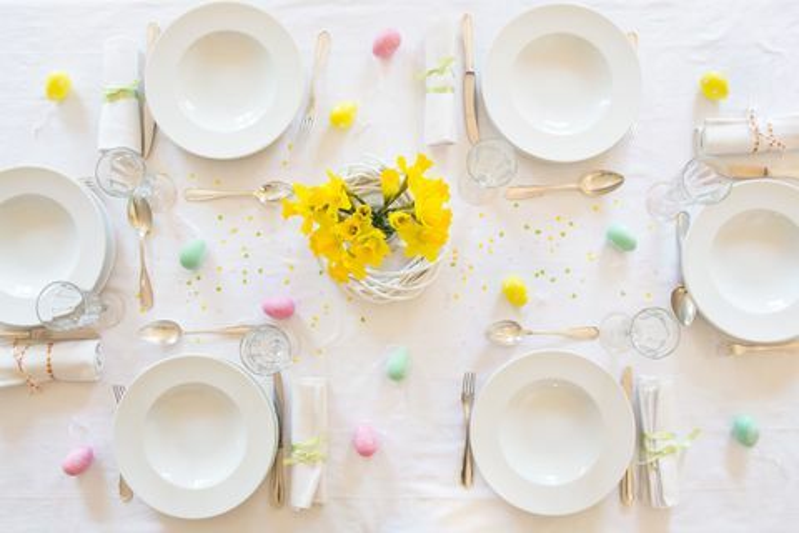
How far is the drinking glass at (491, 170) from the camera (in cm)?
125.2
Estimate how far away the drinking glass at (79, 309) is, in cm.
120.8
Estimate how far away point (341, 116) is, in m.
1.280
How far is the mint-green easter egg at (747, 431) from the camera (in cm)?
121.9
